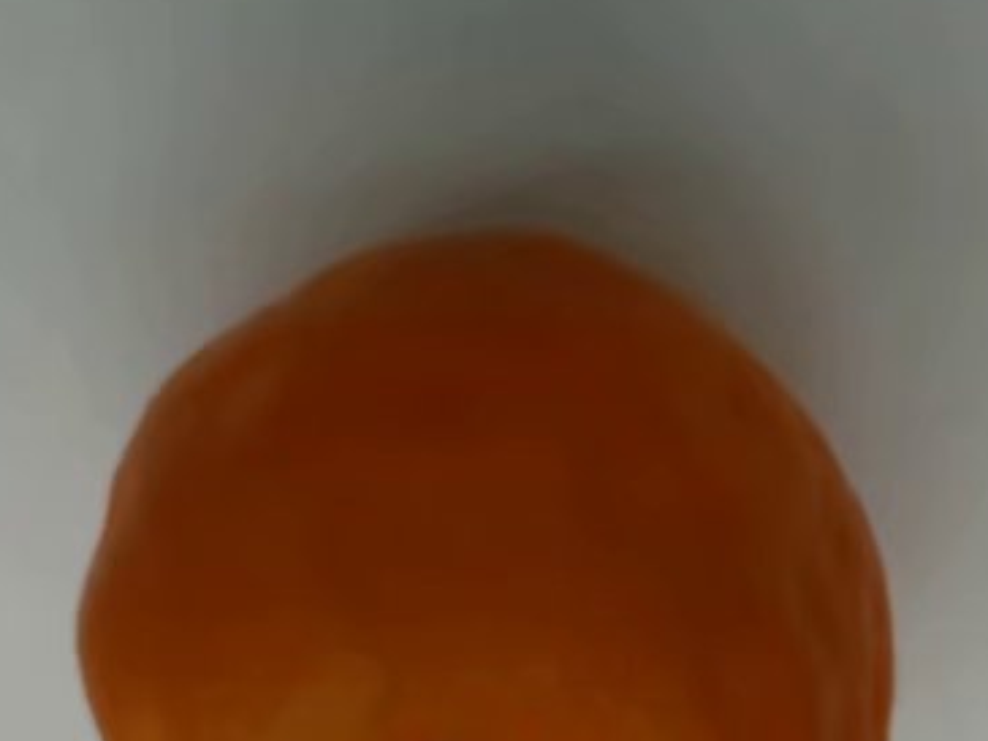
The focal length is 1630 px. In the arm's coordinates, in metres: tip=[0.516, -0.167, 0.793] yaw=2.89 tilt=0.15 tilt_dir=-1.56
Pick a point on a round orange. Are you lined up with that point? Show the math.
Round orange: pixel (489, 614)
Where the gripper would land: (439, 591)
Offset right in the image ≈ 0.005 m
Offset up in the image ≈ -0.002 m
Image right, in the arm's axes = (cos(yaw), sin(yaw)) = (cos(2.89), sin(2.89)) = (-0.969, 0.249)
Image up, in the arm's axes = (-sin(yaw), cos(yaw)) = (-0.249, -0.969)
Move = offset right × image right + offset up × image up = 0.005 × (-0.969, 0.249) + (-0.002) × (-0.249, -0.969) = (-0.004, 0.003) m
Target = tip + move = (0.516, -0.167) + (-0.004, 0.003) = (0.512, -0.164) m
Length of the move = √((-0.004)² + 0.003²) = 0.005 m
Lined up (within 0.02 m)? 0.005 < 0.02, so yes
